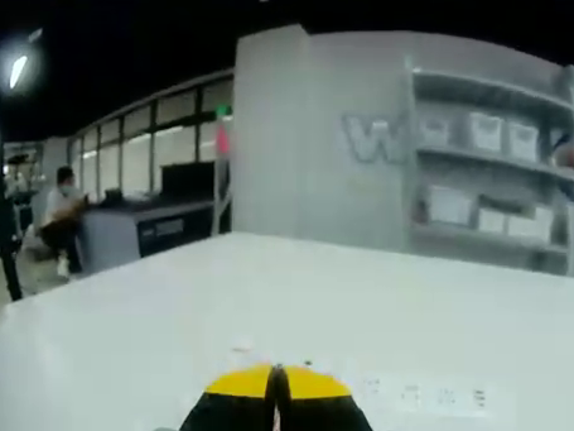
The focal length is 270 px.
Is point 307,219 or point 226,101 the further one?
point 226,101

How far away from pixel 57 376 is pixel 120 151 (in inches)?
193.62

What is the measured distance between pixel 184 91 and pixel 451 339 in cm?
414.6

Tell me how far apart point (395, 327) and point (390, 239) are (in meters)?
2.045

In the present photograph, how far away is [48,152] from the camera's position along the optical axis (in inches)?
141.64

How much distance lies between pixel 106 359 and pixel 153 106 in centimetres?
442.9

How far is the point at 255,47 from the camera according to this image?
239.8cm

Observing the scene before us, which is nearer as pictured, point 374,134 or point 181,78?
point 374,134

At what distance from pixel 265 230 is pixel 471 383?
2.395 m

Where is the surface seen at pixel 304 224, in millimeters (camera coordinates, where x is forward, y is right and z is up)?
(2507, 166, -82)

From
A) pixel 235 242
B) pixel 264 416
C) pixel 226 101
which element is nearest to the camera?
pixel 264 416

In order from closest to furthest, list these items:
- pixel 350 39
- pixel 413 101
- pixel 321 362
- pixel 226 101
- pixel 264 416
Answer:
pixel 264 416 → pixel 321 362 → pixel 413 101 → pixel 350 39 → pixel 226 101

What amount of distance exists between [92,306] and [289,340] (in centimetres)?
34.2

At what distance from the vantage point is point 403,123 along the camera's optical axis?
2191 mm

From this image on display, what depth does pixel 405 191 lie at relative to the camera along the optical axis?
2.193 m

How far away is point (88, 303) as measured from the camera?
0.361 metres

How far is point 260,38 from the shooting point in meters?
2.373

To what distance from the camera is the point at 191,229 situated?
231.6cm

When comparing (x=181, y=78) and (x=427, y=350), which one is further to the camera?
(x=181, y=78)

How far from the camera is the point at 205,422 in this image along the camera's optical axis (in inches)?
2.24

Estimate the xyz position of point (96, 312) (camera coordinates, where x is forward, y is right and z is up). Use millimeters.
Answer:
(336, -312, -152)

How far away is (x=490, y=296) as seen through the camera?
0.444 m

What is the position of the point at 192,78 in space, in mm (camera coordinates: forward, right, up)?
(3325, -1308, 1999)
